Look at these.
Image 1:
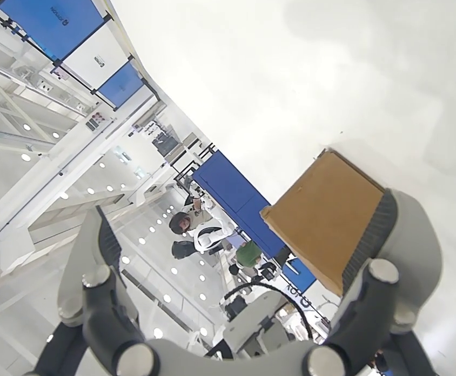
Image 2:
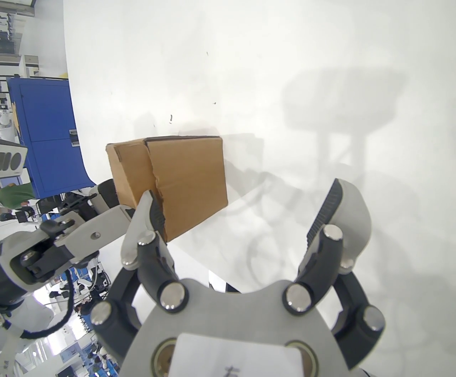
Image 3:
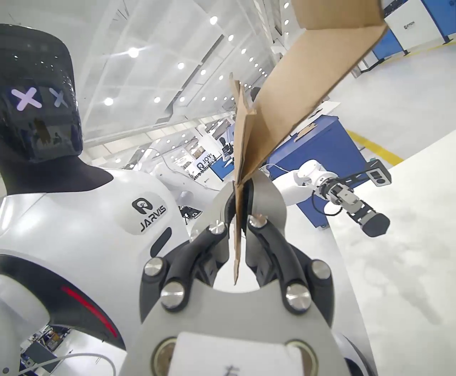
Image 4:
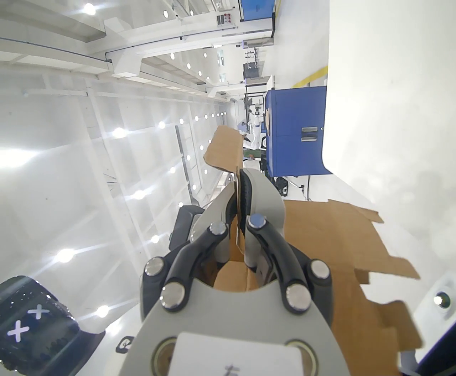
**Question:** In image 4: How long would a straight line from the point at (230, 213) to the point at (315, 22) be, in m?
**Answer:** 3.374 m

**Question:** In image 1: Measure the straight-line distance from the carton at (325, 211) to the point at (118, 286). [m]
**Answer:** 0.165 m

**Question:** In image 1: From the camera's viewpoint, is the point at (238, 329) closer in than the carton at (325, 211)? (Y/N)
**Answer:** N

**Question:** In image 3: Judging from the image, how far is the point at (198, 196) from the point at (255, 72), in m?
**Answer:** 7.390 m

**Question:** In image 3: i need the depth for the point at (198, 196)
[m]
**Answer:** 0.578 m

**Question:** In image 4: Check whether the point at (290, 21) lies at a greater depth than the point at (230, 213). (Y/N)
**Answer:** Y

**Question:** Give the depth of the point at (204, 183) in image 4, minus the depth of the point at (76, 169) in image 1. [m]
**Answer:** 2.700 m

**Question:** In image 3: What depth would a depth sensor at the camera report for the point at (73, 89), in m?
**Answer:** 0.282 m

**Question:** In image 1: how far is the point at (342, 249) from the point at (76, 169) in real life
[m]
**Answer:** 5.237 m

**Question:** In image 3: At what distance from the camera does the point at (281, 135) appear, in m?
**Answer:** 0.077 m

